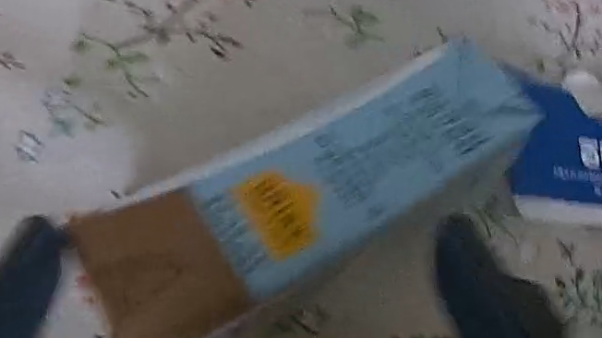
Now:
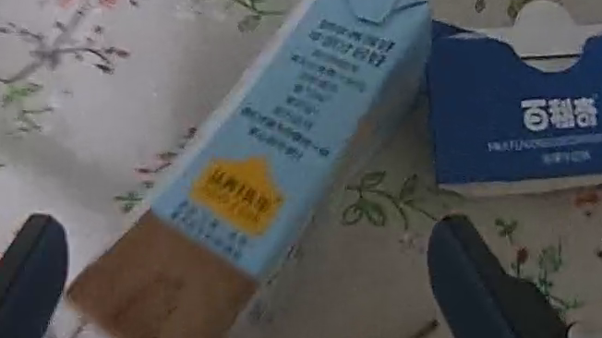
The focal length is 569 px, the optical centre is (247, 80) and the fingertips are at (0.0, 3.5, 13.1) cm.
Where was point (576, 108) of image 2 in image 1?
out of view
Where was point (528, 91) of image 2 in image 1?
[584, 132]
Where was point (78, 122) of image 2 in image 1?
[190, 98]
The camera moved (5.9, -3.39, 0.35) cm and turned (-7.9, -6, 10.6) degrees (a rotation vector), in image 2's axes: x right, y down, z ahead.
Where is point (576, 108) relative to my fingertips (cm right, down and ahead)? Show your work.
Same point in image 1: out of view, so can't triangulate
Estimated depth ≈ 16.2 cm
Right of the camera ≈ 10.6 cm
Down from the camera ≈ 0.9 cm
From the fingertips = (right, down, depth) - fingertips = (10.6, 0.9, 16.2) - (0.0, 3.5, 13.1) = (10.6, -2.6, 3.1) cm
Between the fingers? no
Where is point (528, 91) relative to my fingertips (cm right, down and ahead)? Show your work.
Same point in image 1: (584, 132)
Lens distortion: too large to triangulate
Estimated depth ≈ 16.6 cm
Right of the camera ≈ 9.0 cm
Down from the camera ≈ 0.4 cm
From the fingertips = (right, down, depth) - fingertips = (9.0, 0.4, 16.6) - (0.0, 3.5, 13.1) = (9.0, -3.1, 3.5) cm
Between the fingers? no
